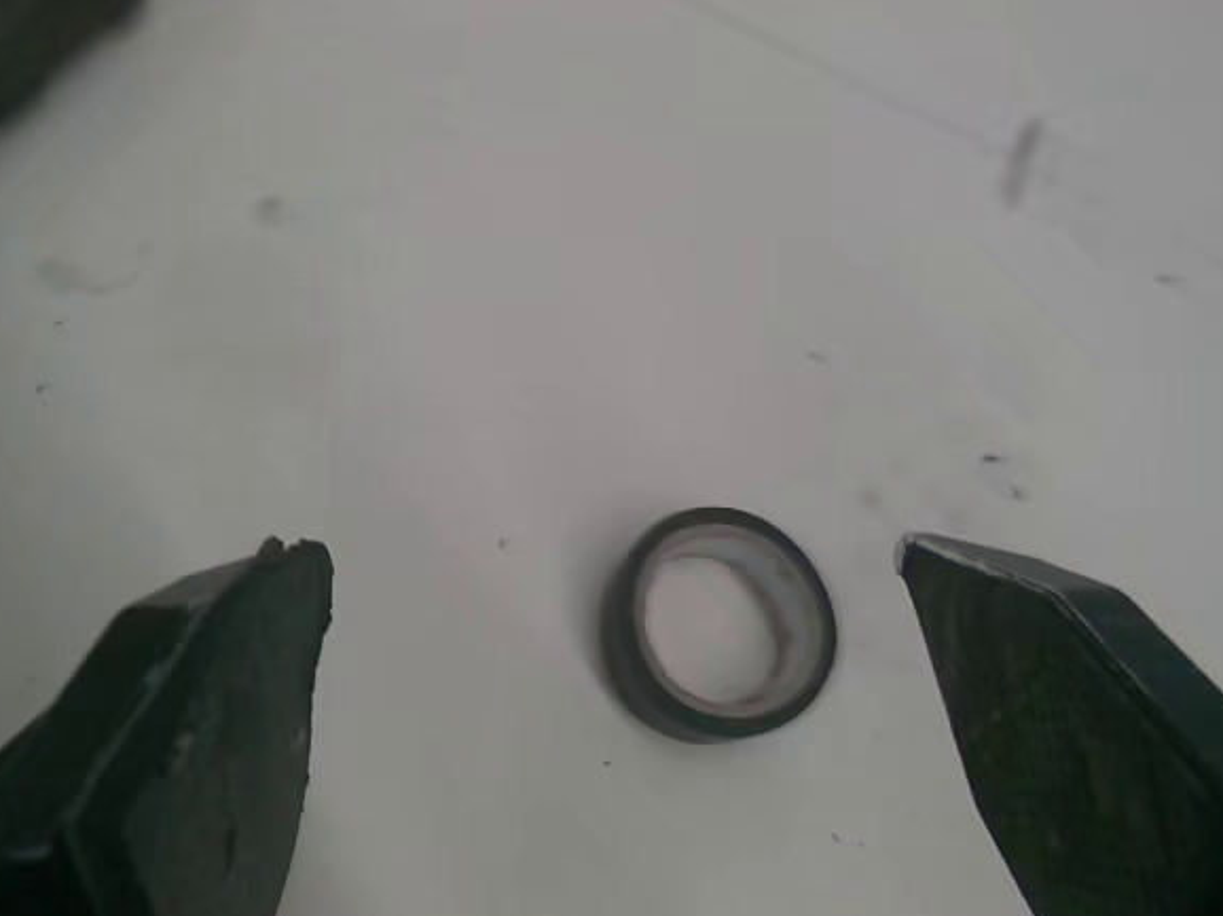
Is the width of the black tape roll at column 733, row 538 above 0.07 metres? no
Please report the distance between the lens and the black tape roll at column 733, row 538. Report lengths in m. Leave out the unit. 0.190
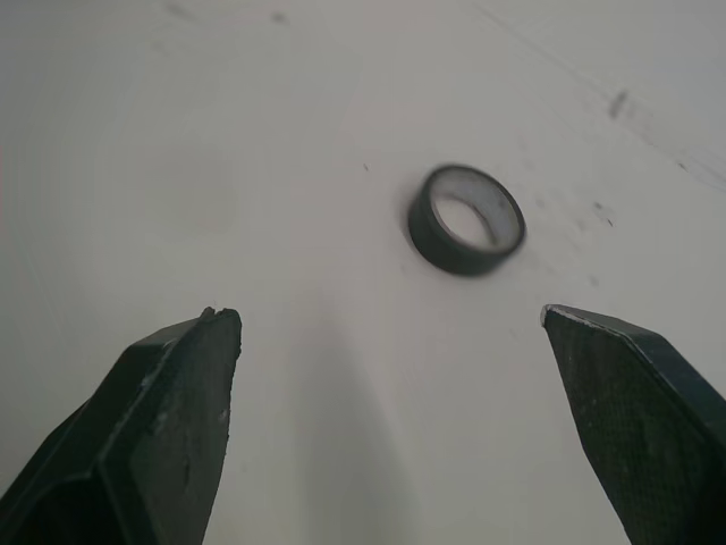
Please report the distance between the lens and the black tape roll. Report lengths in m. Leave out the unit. 0.198
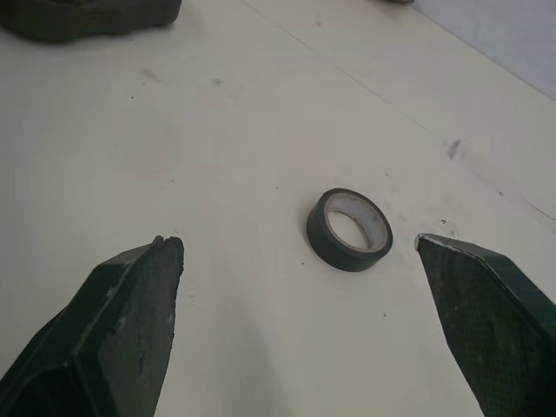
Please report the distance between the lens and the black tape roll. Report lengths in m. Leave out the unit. 0.181
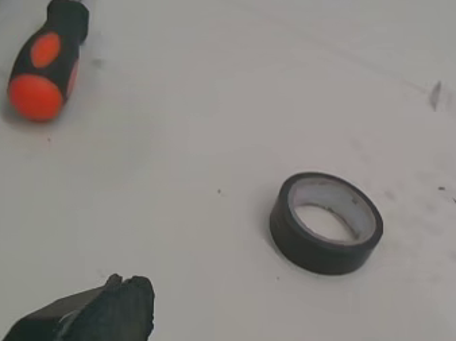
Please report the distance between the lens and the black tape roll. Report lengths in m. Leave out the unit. 0.219
